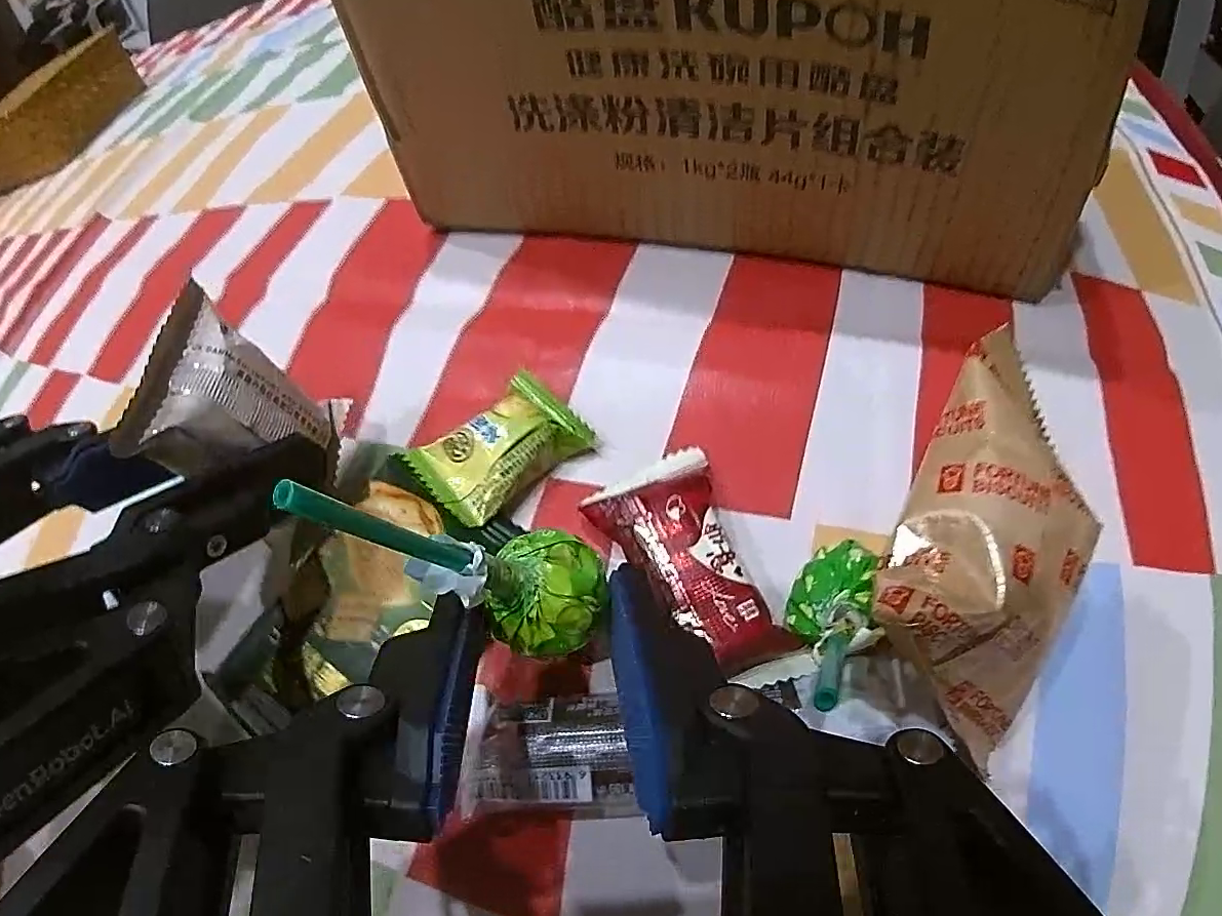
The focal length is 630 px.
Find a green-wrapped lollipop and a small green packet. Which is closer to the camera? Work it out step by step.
Green-wrapped lollipop: pixel (543, 591), depth ≈ 11.0 cm
Small green packet: pixel (500, 447), depth ≈ 16.1 cm
Compare the depths: 11.0 < 16.1
Closer to the camera: green-wrapped lollipop
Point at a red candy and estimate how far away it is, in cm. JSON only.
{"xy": [679, 558], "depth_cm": 13.1}
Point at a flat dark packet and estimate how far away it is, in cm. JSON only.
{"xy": [546, 753], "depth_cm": 11.5}
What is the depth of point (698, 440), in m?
0.165
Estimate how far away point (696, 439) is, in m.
0.165
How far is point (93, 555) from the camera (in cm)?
8.8
